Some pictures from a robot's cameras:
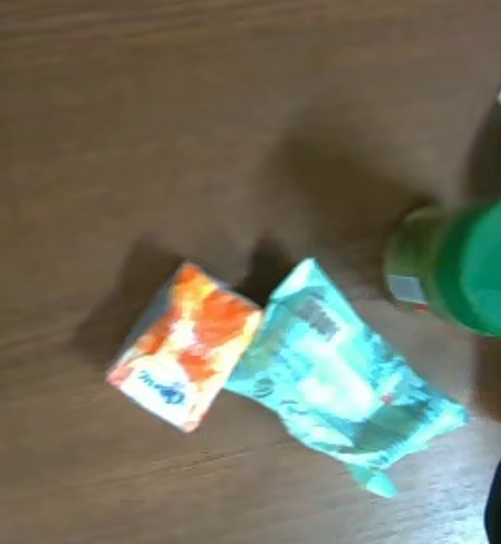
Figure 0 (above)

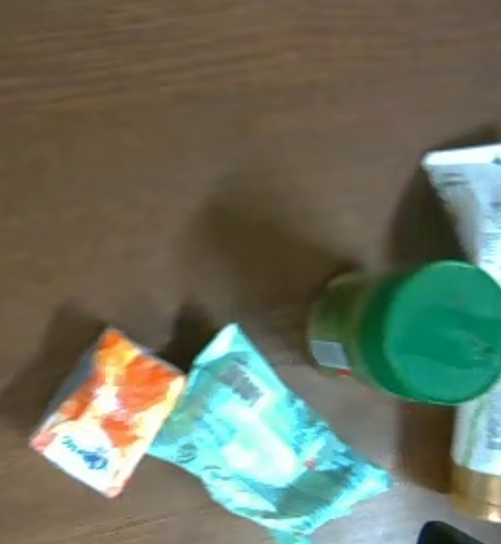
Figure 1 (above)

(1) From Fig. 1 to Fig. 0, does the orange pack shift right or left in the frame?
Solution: Right.
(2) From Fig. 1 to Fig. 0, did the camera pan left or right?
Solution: Left.
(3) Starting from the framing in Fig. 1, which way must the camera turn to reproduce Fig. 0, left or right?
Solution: Left.
